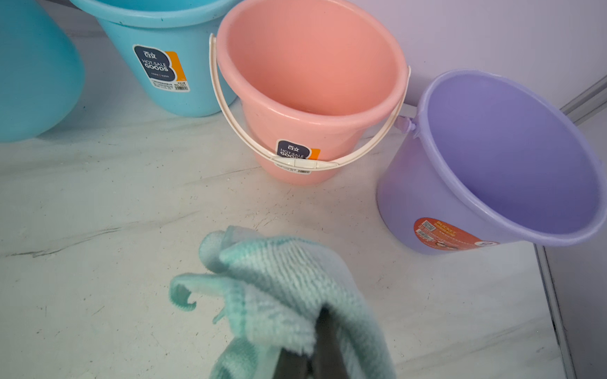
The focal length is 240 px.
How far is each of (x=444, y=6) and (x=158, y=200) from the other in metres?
0.540

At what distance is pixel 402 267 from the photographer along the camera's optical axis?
1.190 feet

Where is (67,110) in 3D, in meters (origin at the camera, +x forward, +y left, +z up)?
(0.331, 0.328, 0.102)

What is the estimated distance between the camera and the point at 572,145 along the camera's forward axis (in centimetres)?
27.3

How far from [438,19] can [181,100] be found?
1.468 feet

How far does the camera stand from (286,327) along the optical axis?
0.073 metres

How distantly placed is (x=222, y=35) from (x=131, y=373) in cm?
36.5

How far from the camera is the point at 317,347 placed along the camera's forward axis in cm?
7.3

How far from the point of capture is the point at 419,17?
0.400 metres

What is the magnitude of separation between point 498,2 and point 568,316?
1.565 ft

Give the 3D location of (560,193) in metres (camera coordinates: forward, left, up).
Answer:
(0.274, -0.308, -0.005)

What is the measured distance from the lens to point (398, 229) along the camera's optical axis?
0.354 metres

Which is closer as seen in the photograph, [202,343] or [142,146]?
[202,343]

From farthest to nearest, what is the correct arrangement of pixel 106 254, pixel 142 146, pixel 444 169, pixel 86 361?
1. pixel 142 146
2. pixel 106 254
3. pixel 86 361
4. pixel 444 169

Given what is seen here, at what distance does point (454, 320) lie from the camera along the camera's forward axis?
0.339 metres

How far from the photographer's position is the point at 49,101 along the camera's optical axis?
0.306 meters

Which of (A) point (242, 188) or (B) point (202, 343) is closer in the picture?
(B) point (202, 343)

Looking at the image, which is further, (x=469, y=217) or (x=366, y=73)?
(x=366, y=73)

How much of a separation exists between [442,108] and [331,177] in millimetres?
191

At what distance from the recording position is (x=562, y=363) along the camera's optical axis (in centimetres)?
33.2

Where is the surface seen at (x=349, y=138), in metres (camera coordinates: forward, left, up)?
(0.266, -0.053, 0.054)

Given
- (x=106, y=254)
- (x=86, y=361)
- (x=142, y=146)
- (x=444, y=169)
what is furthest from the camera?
(x=142, y=146)

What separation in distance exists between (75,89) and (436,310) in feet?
1.941
